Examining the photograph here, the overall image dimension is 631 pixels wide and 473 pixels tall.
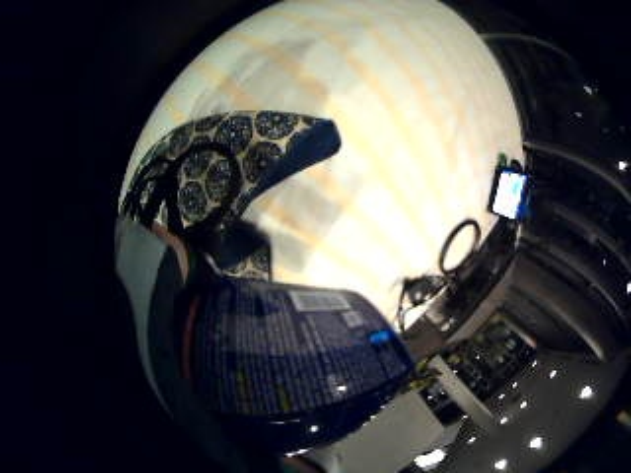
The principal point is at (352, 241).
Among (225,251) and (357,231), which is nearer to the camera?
(225,251)

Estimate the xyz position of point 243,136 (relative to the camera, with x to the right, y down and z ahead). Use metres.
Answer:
(-0.089, -0.085, 0.085)

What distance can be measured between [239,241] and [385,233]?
0.615 ft

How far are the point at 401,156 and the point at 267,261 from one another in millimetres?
214

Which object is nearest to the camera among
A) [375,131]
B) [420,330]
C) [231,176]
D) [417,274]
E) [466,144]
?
[231,176]

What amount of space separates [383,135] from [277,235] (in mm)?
172

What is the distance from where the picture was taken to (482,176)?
23.8 centimetres

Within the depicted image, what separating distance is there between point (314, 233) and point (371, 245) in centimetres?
8.5

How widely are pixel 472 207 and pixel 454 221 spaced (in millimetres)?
69

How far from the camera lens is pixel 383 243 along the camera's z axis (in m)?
0.22

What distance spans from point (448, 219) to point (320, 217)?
23.8cm

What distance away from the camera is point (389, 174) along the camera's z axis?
17.5 centimetres

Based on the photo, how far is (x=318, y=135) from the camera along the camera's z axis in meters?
0.12

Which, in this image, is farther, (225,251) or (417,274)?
(417,274)

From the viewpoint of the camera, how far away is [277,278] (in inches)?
7.47

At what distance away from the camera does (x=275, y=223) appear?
157mm

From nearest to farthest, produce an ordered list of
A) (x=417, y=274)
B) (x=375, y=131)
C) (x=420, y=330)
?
(x=375, y=131) → (x=417, y=274) → (x=420, y=330)

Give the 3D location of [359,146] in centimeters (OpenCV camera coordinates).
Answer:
(0.8, -10.6, 14.8)

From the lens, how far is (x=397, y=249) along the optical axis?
9.47 inches

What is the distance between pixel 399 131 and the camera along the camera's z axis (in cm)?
15.0

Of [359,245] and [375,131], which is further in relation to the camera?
[359,245]

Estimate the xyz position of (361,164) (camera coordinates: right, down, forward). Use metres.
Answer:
(0.010, -0.089, 0.159)

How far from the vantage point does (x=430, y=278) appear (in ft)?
0.97
